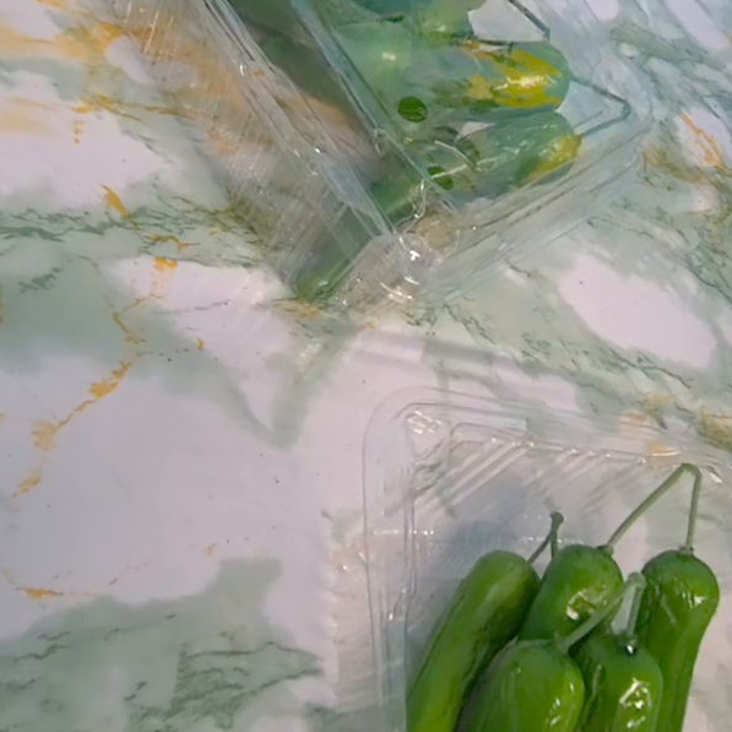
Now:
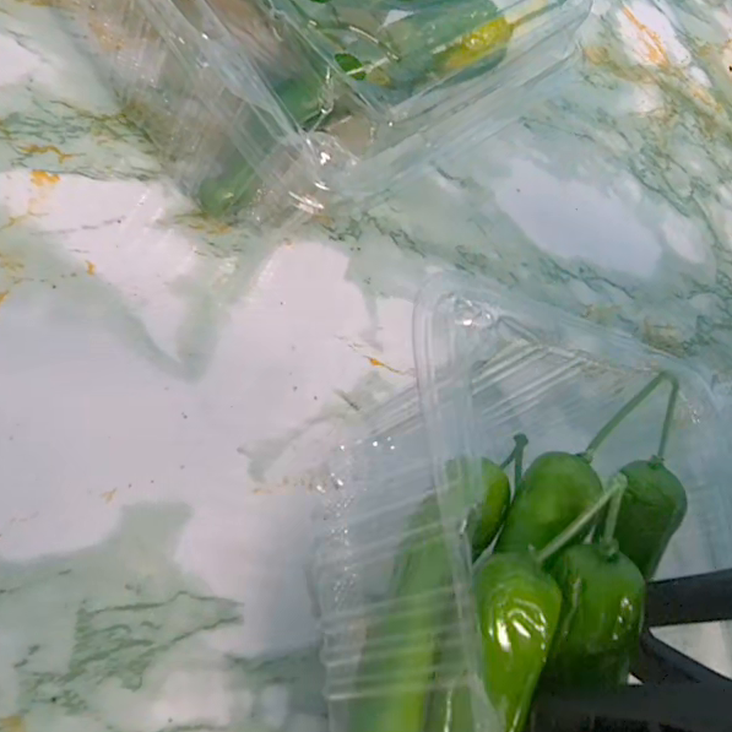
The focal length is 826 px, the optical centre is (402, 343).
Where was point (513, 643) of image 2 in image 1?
moved
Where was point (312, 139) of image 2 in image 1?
[403, 239]
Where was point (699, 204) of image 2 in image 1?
out of view
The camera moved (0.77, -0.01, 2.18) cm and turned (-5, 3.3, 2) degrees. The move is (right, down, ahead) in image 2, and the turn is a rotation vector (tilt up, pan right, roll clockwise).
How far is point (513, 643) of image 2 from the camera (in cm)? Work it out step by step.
Match in image 1: it moved, so can't triangulate
Depth: about 17.8 cm
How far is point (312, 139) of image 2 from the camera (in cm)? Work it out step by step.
Match in image 1: (403, 239)
Lens distortion: small, but non-square pixels can throw off triangulation
Depth: about 18.9 cm
